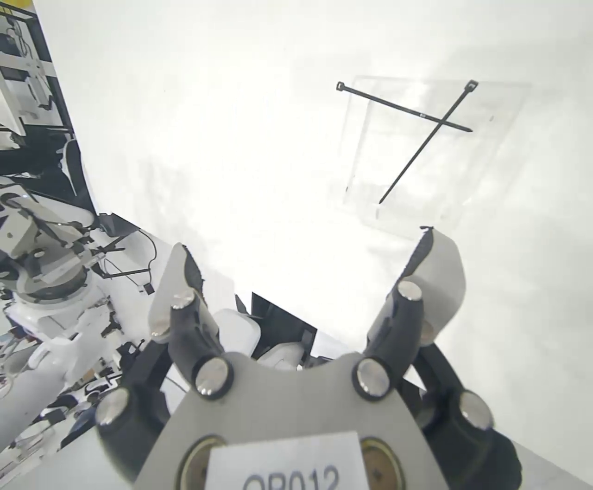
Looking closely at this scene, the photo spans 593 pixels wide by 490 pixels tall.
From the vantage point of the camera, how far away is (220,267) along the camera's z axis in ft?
1.17

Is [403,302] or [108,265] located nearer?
[403,302]

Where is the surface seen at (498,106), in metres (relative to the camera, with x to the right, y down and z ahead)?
(0.131, -0.085, 0.137)

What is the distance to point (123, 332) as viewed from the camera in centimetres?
396.2

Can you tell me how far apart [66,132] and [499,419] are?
2.73 m

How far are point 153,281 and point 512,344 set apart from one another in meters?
3.11

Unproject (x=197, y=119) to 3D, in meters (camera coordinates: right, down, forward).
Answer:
(-0.136, -0.154, 0.273)

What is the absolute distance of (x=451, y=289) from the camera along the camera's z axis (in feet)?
0.26

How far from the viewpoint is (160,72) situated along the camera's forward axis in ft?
0.91

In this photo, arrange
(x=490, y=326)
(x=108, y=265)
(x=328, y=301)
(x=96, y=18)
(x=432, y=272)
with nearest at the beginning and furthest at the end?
(x=432, y=272), (x=490, y=326), (x=328, y=301), (x=96, y=18), (x=108, y=265)

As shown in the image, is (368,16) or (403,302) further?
(368,16)

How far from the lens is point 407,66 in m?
0.15

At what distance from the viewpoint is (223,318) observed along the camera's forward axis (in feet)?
1.81

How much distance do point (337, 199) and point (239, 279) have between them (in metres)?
0.21

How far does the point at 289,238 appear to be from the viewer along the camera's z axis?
0.26 meters

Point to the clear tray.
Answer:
[510,120]

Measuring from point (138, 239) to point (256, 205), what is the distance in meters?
2.63

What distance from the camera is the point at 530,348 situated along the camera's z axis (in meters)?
0.17
